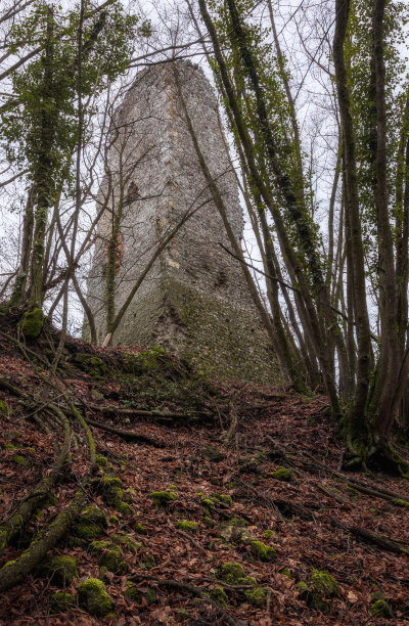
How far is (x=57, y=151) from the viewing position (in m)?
7.42

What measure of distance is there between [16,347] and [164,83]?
11.4m

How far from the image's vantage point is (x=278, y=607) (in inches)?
80.0

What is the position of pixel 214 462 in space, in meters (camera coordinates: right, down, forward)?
(0.10, 1.59, 4.28)

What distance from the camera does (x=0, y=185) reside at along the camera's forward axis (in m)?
7.59

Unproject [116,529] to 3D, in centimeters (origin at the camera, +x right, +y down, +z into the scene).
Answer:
(-53, 130, 241)

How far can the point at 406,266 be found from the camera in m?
6.20

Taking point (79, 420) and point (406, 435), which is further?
point (406, 435)

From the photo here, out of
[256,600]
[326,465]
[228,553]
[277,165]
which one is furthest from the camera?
[277,165]

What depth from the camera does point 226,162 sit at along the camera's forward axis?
1442 cm

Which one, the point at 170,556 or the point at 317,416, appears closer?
the point at 170,556

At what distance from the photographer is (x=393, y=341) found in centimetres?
514

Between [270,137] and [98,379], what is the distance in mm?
5132

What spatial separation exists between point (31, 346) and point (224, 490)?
147 inches

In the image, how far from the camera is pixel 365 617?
2.09 meters

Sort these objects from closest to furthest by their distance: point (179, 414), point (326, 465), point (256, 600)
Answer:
point (256, 600), point (326, 465), point (179, 414)

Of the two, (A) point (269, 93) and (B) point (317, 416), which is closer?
(B) point (317, 416)

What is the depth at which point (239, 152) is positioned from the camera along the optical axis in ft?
27.1

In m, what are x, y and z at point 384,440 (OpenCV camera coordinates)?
(2.30, 1.62, 5.11)

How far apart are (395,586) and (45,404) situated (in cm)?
308

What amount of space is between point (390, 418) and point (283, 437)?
1.37m

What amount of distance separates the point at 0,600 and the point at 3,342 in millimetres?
4651

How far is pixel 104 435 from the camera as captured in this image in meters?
4.27
